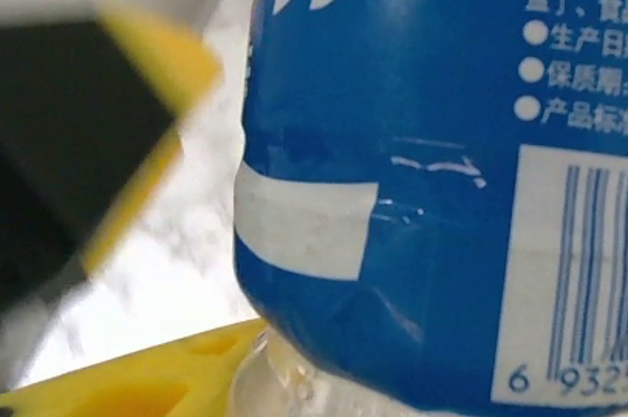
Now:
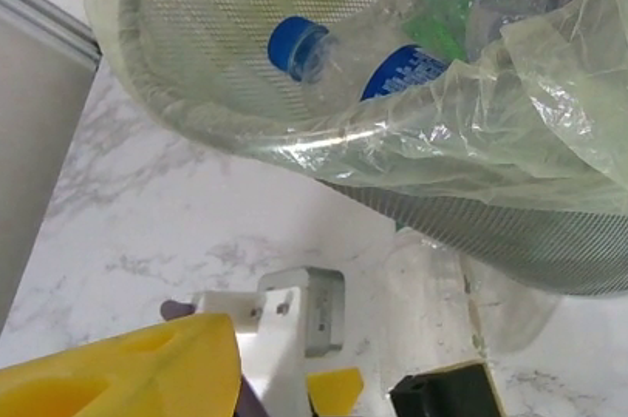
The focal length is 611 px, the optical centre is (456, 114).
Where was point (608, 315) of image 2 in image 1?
out of view
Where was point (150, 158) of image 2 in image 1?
out of view
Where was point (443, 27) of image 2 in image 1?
out of view
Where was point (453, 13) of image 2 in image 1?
out of view
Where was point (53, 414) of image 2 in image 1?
on the gripper
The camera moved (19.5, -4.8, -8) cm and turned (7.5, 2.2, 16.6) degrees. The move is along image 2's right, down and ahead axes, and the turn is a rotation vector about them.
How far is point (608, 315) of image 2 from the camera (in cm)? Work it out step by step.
In image 1: out of view, so can't triangulate
Estimated depth ≈ 38.0 cm
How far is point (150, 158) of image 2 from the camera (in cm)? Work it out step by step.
In image 1: out of view, so can't triangulate
Estimated depth ≈ 66.9 cm
